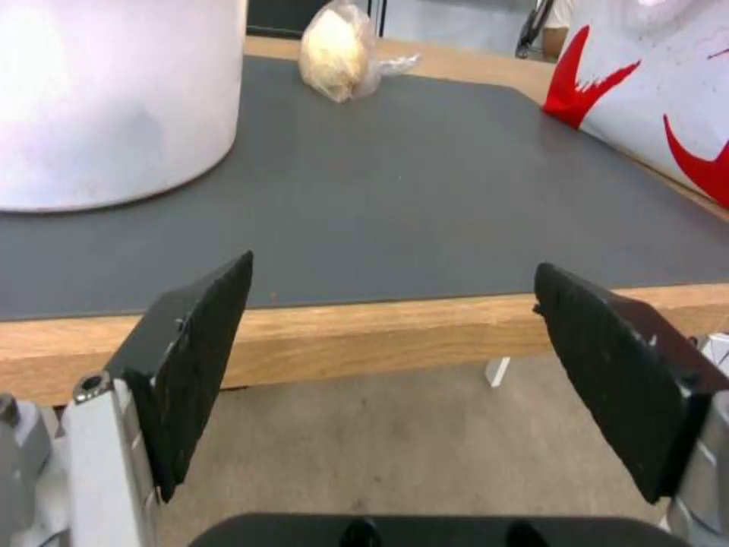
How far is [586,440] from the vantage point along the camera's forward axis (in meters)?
1.134

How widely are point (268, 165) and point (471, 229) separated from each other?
0.148 metres

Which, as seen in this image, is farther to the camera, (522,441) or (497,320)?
(522,441)

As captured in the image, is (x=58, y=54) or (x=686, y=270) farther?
(x=686, y=270)

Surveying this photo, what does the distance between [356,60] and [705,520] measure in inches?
15.59

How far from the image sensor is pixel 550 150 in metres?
0.391

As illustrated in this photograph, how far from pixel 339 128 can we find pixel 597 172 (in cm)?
25.6

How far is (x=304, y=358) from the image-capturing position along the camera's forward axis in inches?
7.07

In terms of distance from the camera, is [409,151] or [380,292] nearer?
[380,292]

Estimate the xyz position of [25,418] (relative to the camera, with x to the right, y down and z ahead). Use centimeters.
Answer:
(-6.8, 2.1, 7.5)

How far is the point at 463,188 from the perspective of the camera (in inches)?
11.59

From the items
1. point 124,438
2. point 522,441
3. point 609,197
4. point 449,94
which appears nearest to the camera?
point 124,438

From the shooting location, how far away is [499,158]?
351mm

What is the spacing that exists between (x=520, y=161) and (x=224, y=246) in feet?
0.925

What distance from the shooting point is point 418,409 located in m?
1.119

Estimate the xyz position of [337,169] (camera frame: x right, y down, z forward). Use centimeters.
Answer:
(-1.9, -6.2, 28.3)

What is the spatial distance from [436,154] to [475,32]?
10.351 feet

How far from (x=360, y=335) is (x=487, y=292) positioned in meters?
0.077

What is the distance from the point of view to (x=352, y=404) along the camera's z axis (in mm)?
1105

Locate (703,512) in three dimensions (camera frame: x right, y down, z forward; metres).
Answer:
(0.064, 0.033, 0.069)

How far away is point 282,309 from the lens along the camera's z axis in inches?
6.95

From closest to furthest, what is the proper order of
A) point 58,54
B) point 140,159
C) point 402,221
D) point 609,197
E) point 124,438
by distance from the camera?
point 124,438, point 58,54, point 140,159, point 402,221, point 609,197

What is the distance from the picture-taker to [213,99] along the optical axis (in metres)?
0.223
